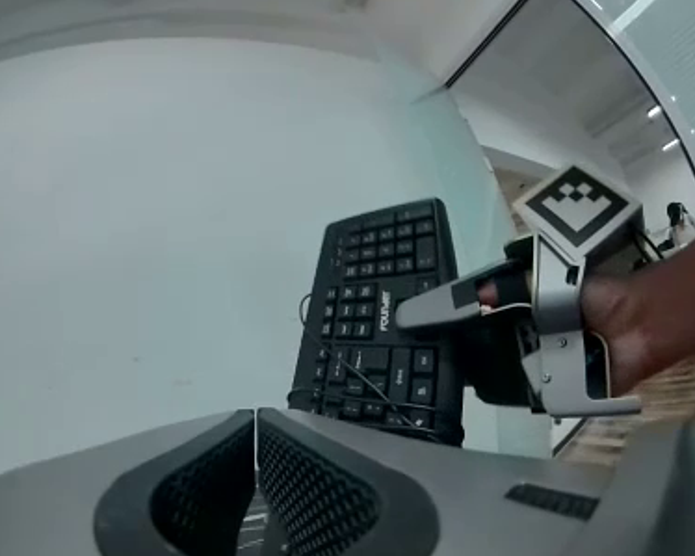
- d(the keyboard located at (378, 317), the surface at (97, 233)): 866 millimetres
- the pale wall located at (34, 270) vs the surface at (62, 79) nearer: the pale wall located at (34, 270)
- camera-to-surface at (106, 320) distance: 586 millimetres
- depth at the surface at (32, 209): 513 millimetres
